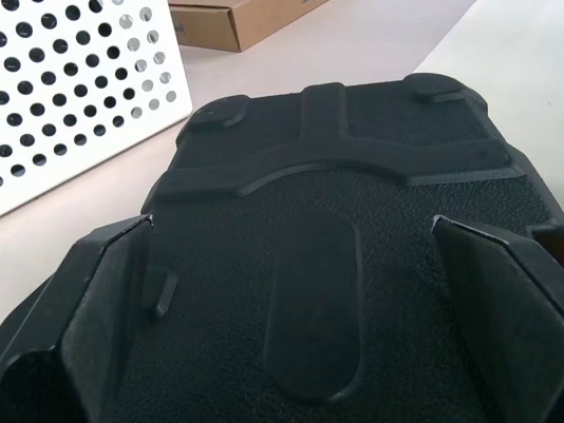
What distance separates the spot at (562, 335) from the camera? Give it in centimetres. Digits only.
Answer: 6.3
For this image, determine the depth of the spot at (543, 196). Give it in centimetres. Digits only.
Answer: 11.4
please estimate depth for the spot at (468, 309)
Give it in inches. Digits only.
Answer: 3.4
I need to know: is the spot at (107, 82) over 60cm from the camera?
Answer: No.
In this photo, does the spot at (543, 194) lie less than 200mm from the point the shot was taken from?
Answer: Yes.
